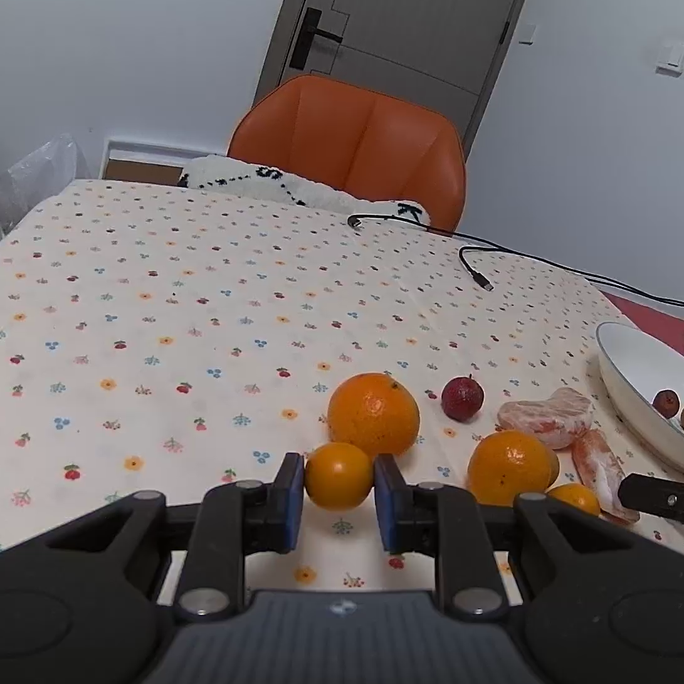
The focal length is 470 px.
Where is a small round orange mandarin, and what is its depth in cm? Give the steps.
Pixel: (338, 484)
Endpoints: (339, 442), (339, 510)
Span in the image = 510 - 442 = 68 px
True span ≈ 2.3 cm
Depth = focal length × true span / span in the image = 470 × 2.3 / 68 = 15.9 cm
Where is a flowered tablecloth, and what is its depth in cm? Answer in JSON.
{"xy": [127, 325], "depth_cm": 24.3}
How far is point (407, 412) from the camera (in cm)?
20.3
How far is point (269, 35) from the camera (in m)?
1.33
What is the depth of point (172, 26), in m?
1.22
